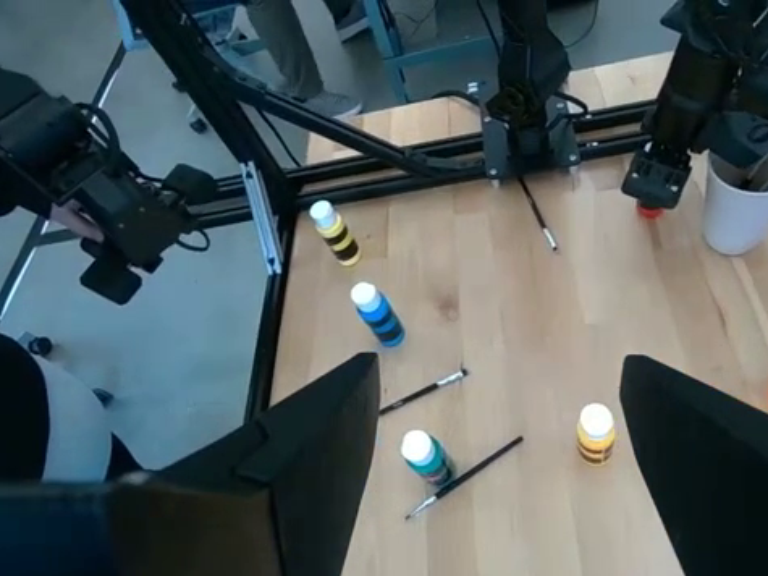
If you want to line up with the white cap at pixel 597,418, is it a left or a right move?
Right
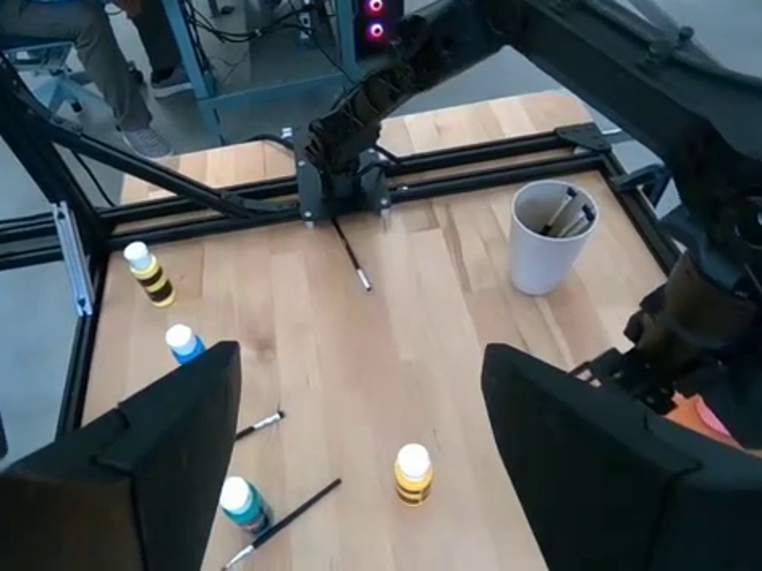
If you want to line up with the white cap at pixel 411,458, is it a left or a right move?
Right
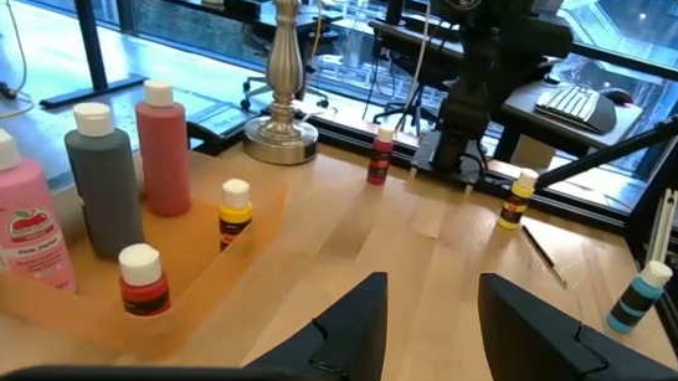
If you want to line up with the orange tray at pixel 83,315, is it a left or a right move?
Left
